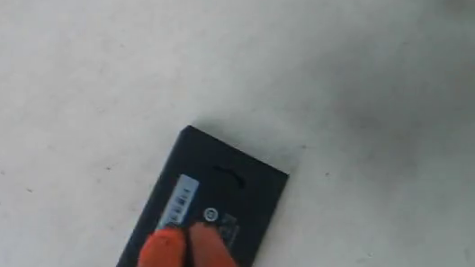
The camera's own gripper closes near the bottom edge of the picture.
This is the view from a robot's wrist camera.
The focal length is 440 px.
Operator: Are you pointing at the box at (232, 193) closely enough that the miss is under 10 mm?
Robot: Nope
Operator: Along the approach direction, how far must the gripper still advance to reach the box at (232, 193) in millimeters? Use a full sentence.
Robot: The forward offset of the box at (232, 193) from the gripper's fingertips along the gripper's pointing direction is 71 mm.
